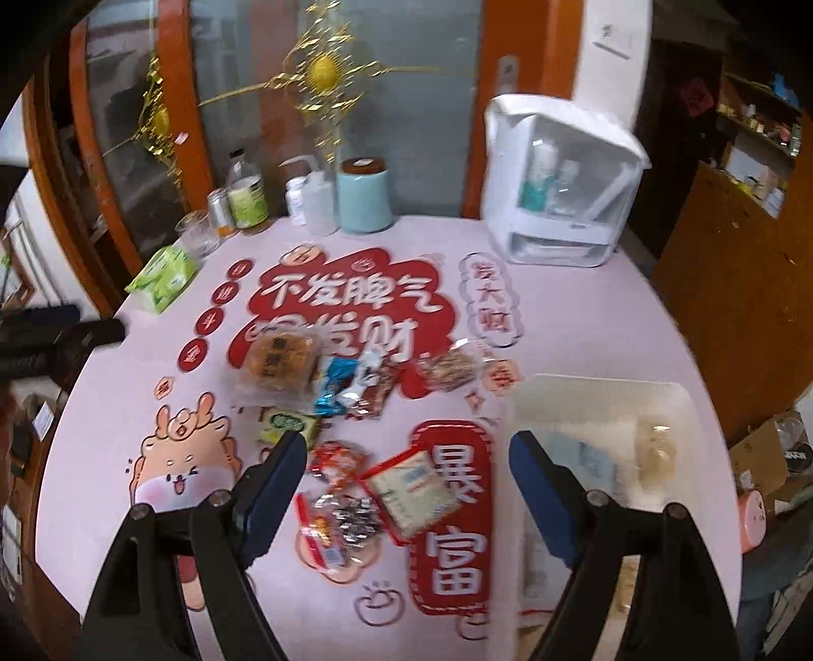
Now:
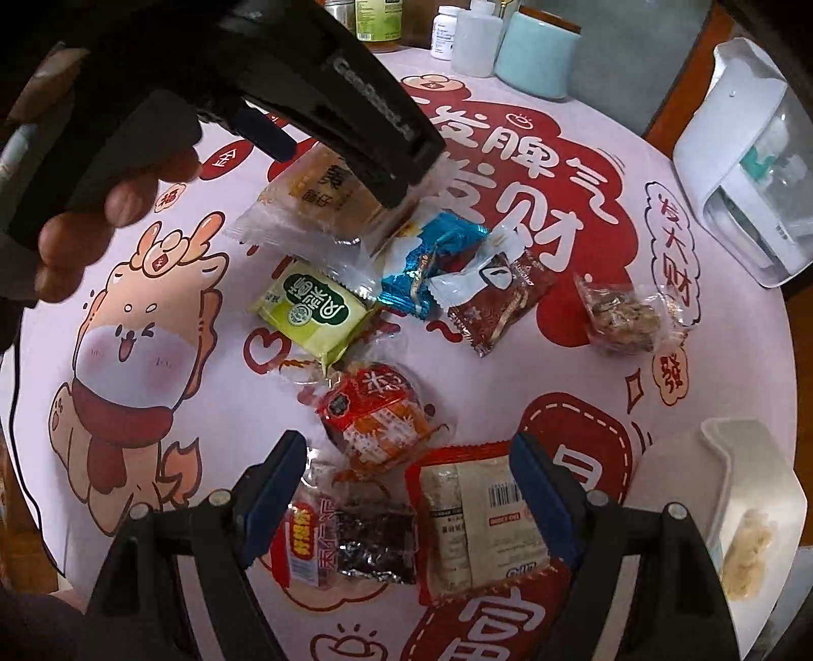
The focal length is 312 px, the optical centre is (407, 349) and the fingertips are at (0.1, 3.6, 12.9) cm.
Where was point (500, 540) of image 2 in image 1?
[418, 498]
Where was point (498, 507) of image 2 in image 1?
[411, 482]
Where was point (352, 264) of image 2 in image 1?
[298, 401]
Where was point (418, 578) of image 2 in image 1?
[386, 530]
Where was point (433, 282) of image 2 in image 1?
[338, 396]
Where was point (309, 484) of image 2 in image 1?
[319, 506]
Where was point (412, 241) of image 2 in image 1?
[322, 379]
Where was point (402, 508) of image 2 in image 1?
[362, 498]
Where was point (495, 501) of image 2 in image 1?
[408, 480]
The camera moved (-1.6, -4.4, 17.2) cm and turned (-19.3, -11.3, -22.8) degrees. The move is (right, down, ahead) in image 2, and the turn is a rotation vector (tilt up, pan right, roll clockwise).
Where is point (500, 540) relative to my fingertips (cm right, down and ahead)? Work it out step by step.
In image 1: (418, 498)
Lens distortion: too large to triangulate
Depth ~ 12.9 cm
Right of the camera ~ 4.7 cm
Down from the camera ~ 9.5 cm
From the fingertips = (right, down, depth) - fingertips = (4.7, 9.5, 12.9) - (0.1, 3.6, 12.9) = (4.6, 5.9, 0.0) cm
Between the fingers? no
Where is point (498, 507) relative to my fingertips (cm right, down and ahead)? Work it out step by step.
In image 1: (411, 482)
Lens distortion: large, but it mostly cancels out here
Corrected for the turn = (411, 482) rotated by (19.3, 11.3, 22.8) degrees = (441, 376)
Shift in y = 376 - 507 = -131 px
Pixels from centre = 376 - 349 = 27 px
Depth = (focal length * move down - pixels from centre * move ahead) / shift = (312 * (-4.4) - 27 * 17.2) / (-131) = (-1372.8 - 464.4) / (-131) = -1837.2 / (-131) = 14.0 cm
Right of the camera ~ 4.7 cm
Down from the camera ~ 8.1 cm
From the fingertips = (right, down, depth) - fingertips = (4.7, 8.1, 14.0) - (0.1, 3.6, 12.9) = (4.6, 4.5, 1.1) cm
Between the fingers? no
